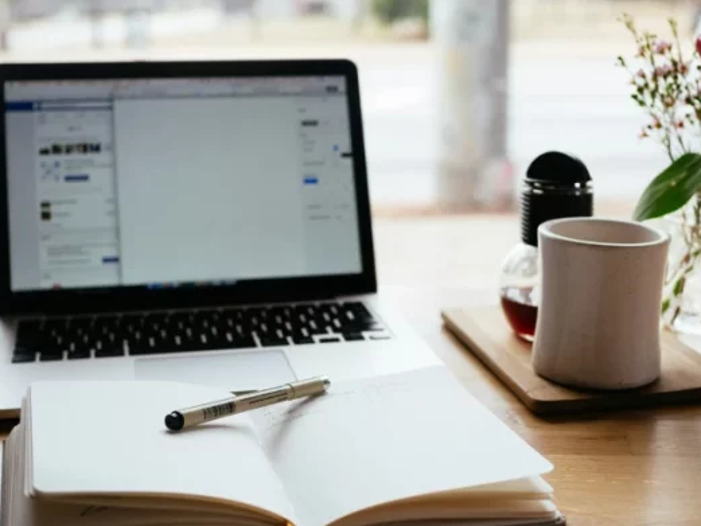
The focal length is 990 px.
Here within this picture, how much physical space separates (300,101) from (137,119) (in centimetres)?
19

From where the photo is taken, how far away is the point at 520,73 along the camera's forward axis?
5474 mm

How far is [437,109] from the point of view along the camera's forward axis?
4.57m

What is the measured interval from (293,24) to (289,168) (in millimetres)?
4524

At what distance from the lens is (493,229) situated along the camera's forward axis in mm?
4283

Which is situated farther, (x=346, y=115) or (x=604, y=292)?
(x=346, y=115)

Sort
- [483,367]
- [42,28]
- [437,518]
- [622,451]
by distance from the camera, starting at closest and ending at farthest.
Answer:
[437,518]
[622,451]
[483,367]
[42,28]

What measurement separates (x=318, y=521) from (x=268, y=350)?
38 cm

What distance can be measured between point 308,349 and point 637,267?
337 mm

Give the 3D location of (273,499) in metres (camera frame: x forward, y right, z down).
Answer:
(0.63, -0.05, 0.15)

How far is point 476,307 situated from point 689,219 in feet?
0.82

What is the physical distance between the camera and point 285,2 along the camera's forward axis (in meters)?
5.48

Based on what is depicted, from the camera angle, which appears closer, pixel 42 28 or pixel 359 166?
pixel 359 166

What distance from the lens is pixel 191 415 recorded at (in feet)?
2.35

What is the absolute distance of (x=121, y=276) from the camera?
43.6 inches

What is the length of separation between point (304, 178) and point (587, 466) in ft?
1.69

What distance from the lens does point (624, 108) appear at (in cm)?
547

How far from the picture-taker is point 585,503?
0.71 metres

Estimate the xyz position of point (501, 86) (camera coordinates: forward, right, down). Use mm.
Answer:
(4469, 679, -794)

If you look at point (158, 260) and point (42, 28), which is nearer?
point (158, 260)

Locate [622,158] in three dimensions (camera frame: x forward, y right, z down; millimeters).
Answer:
(5111, 1405, -543)

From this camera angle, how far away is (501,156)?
4632 millimetres

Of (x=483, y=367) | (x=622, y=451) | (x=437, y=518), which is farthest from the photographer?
(x=483, y=367)
